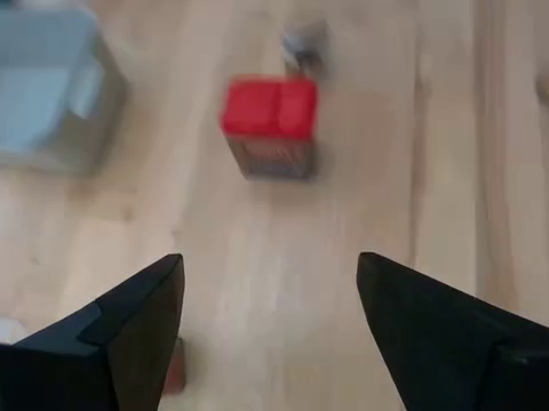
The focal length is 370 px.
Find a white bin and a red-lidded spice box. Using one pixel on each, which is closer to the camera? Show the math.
White bin: at (6, 89), depth ≈ 41.3 cm
Red-lidded spice box: at (268, 115), depth ≈ 25.0 cm
Compare the depths: 25.0 < 41.3
Answer: red-lidded spice box
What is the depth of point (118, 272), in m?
0.322
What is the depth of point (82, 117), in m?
0.322
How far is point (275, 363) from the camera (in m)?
0.275
